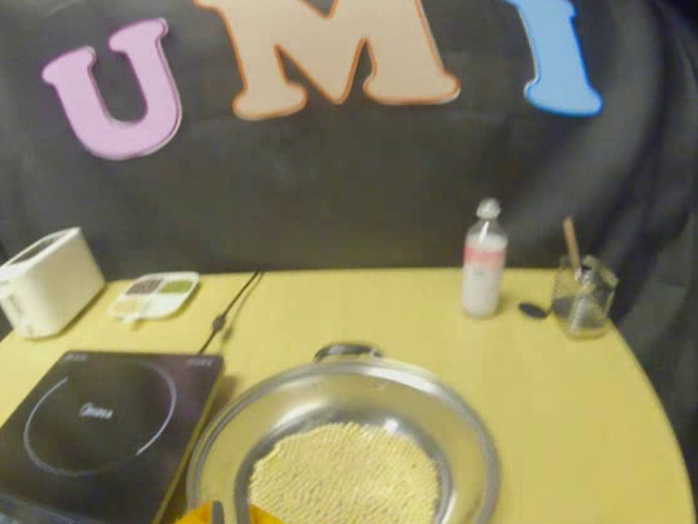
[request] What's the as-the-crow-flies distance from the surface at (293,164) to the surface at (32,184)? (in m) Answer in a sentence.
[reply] My estimate is 0.525 meters.
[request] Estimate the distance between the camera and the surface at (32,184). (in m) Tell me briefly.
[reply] Looks like 0.619 meters.
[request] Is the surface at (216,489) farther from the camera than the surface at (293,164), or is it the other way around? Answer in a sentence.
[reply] The surface at (293,164) is further away.
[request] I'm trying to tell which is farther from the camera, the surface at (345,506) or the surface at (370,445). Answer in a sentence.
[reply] That would be the surface at (370,445).
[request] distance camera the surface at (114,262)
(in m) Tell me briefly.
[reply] Approximately 0.722 meters.
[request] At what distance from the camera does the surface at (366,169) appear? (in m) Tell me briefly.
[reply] About 0.661 meters from the camera.
